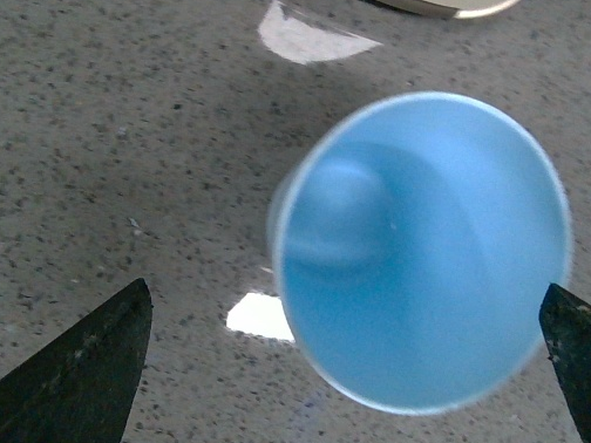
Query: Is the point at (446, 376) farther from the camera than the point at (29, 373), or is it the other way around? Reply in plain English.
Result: Probably the point at (446, 376).
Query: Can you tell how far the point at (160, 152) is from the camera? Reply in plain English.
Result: I'd estimate 17.4 cm.
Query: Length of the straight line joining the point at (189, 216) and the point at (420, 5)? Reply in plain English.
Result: It comes to 11.9 cm.
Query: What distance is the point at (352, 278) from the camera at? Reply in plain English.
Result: Around 18.9 cm.
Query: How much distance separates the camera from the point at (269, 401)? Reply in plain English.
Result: It's roughly 19.0 cm from the lens.
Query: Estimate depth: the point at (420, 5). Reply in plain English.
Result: About 17.5 cm.
